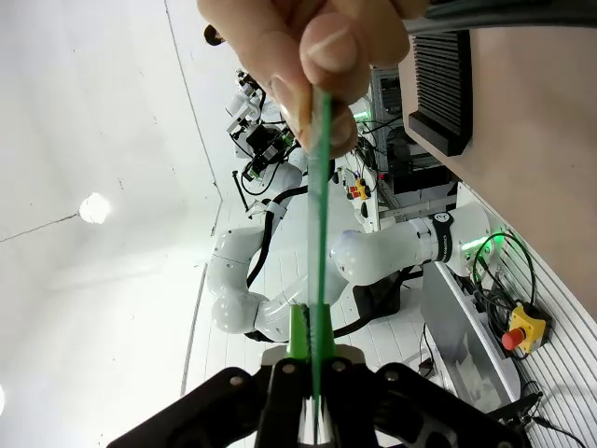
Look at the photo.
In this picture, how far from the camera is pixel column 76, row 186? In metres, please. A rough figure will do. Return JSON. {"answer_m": 4.36}
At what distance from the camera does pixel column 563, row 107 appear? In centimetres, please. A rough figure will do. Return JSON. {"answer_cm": 27}
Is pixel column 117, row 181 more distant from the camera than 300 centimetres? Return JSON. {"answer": true}
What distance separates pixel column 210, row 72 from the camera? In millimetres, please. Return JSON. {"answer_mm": 3822}
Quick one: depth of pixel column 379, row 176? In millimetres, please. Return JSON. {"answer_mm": 1856}
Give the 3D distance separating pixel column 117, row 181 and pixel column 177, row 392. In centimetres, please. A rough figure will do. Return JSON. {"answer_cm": 333}
